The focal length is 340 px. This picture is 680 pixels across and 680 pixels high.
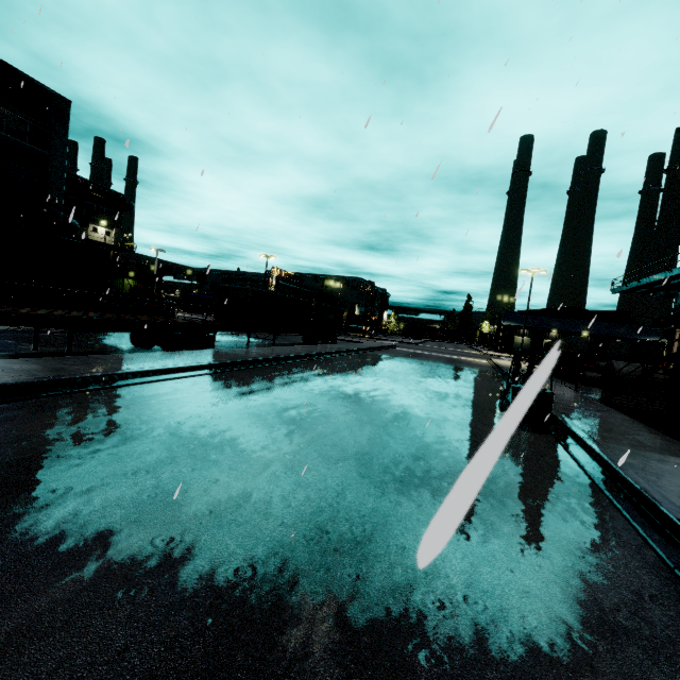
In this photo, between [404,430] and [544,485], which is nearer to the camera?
[544,485]

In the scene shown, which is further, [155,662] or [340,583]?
[340,583]

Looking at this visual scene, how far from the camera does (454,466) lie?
6184mm

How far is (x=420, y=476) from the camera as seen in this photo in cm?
559

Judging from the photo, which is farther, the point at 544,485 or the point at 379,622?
the point at 544,485

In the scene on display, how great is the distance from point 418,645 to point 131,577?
239 cm

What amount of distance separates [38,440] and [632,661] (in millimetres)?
7371

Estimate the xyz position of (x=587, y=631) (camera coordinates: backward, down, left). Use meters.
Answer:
(-2.90, 2.49, -2.11)

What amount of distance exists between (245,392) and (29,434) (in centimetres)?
494

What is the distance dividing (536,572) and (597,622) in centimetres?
61

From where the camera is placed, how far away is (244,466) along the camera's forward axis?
514cm

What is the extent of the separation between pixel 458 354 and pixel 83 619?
4711 cm

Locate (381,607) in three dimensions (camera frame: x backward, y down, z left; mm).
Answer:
(-2885, 2267, -356)

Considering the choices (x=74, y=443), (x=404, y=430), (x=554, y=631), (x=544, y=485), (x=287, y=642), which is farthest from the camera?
(x=404, y=430)

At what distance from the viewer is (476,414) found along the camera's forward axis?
35.0 ft

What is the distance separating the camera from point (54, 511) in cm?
358

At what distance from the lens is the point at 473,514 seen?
15.1 ft

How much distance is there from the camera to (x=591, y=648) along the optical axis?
2738mm

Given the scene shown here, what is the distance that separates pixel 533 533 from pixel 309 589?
3.04 meters

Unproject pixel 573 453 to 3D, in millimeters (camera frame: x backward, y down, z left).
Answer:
(-7695, 2561, -5279)

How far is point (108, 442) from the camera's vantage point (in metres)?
5.39

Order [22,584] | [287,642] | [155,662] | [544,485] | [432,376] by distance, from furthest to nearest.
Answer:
[432,376] > [544,485] > [22,584] > [287,642] > [155,662]

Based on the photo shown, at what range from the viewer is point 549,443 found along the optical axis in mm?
8484
